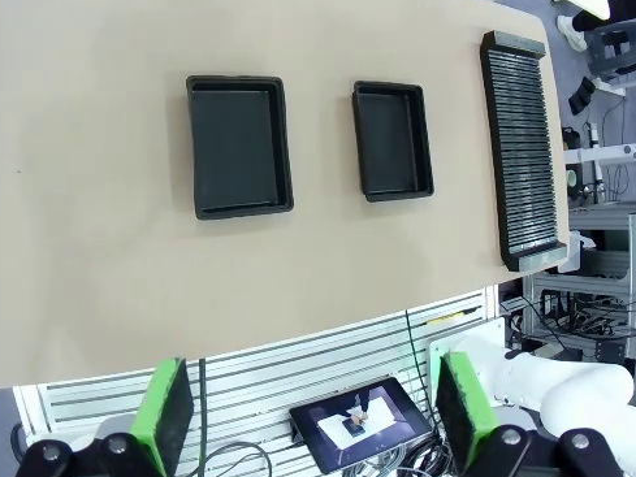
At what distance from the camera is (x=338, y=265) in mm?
723

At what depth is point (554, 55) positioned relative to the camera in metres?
2.415

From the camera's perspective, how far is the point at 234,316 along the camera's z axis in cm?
64.8

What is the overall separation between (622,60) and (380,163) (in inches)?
105.84

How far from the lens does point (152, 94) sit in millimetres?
578

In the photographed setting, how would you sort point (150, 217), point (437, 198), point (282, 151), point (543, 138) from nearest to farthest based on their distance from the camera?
point (150, 217) < point (282, 151) < point (437, 198) < point (543, 138)

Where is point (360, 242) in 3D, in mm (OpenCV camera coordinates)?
(68, 6, 741)

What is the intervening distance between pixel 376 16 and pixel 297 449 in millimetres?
815

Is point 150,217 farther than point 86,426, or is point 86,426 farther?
point 86,426

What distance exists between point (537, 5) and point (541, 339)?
1.934 meters

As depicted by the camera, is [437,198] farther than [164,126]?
Yes

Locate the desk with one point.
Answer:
(66, 269)

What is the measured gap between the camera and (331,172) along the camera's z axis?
710mm

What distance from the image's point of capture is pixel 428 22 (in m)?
0.793

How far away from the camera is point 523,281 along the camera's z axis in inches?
84.67

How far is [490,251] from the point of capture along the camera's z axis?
0.887 m

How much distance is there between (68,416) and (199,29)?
25.17 inches

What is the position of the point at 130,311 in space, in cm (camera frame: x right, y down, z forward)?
(-24.5, 9.7, 57.9)
